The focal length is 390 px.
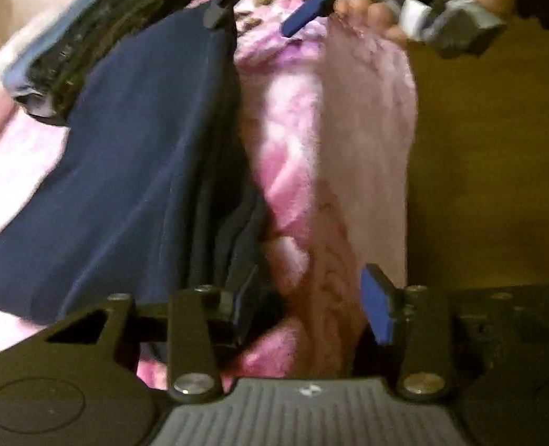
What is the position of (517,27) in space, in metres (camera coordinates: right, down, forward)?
(0.909, -0.723, 1.100)

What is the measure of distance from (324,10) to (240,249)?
228 mm

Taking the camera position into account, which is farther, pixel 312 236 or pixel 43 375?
pixel 312 236

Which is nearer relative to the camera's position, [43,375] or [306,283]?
[43,375]

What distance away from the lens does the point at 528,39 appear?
1059 mm

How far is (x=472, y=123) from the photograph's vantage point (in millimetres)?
975

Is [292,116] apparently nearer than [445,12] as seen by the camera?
No

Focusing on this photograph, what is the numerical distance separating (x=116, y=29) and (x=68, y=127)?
0.864 feet

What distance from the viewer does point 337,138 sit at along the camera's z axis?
32.0 cm

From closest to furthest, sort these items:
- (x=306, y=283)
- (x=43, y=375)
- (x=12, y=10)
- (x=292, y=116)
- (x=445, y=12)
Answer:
1. (x=43, y=375)
2. (x=445, y=12)
3. (x=306, y=283)
4. (x=292, y=116)
5. (x=12, y=10)

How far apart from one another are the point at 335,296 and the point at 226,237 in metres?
0.083

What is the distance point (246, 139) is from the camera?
30.0cm

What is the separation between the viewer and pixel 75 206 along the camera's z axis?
0.275 meters

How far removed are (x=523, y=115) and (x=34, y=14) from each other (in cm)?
247.1

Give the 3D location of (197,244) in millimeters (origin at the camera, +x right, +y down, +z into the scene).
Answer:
(-42, 12, 206)

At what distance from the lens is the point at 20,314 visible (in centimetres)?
25.6

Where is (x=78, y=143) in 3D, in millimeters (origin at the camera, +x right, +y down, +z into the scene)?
(-199, -75, 348)

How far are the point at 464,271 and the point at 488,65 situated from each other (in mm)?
770

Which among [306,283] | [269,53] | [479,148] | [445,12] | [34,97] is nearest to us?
[445,12]

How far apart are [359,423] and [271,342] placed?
148 millimetres

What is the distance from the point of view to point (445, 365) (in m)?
0.068

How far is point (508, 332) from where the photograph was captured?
0.076 meters

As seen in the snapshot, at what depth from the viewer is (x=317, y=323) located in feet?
0.722
